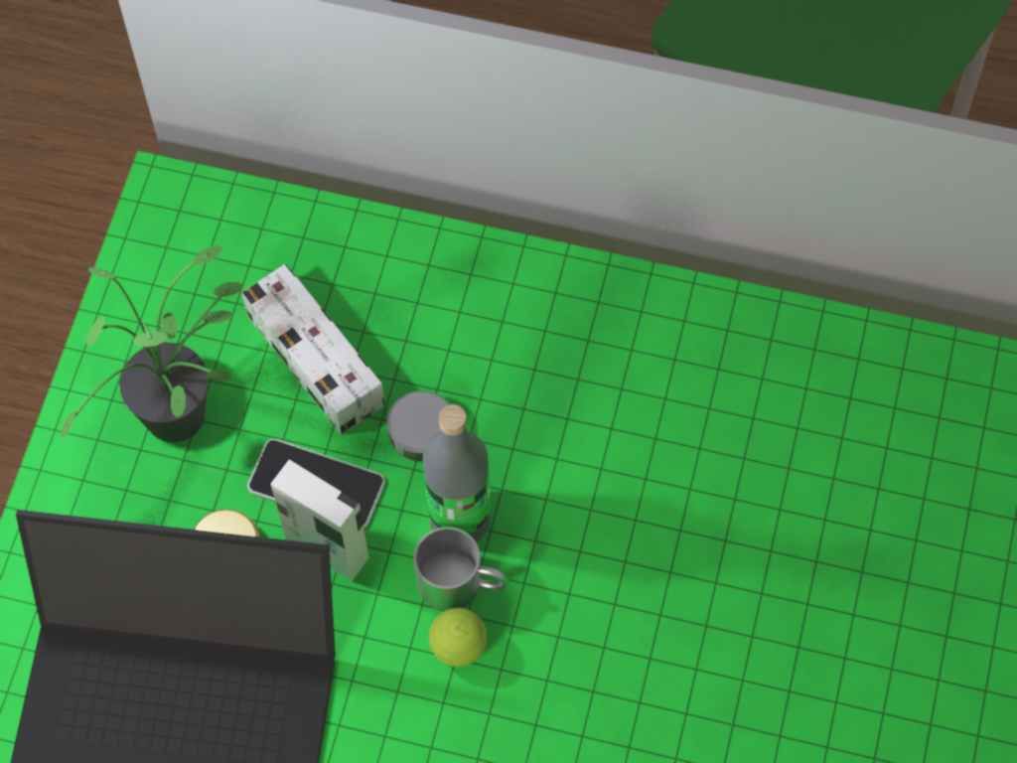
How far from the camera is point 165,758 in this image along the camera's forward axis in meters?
2.722

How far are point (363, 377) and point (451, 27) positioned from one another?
0.443 meters

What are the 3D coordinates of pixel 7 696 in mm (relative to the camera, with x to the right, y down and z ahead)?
(-599, 377, 2769)

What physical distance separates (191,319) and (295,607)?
474mm

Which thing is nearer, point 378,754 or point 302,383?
point 378,754

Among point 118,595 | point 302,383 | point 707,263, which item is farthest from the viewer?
point 707,263

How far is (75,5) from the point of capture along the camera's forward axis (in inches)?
165.63

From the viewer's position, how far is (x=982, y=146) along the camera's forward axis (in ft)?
8.926

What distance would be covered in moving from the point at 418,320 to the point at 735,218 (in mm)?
433

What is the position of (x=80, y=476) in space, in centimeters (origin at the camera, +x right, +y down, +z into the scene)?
(-53.3, 11.8, 289.1)

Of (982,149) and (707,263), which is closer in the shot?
(982,149)

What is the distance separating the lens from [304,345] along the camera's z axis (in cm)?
289.1

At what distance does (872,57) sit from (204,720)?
1.551 metres

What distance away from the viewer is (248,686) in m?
2.758

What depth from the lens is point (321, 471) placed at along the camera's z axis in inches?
113.44

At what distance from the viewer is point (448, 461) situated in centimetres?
265.1

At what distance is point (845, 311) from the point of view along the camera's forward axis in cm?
297.8
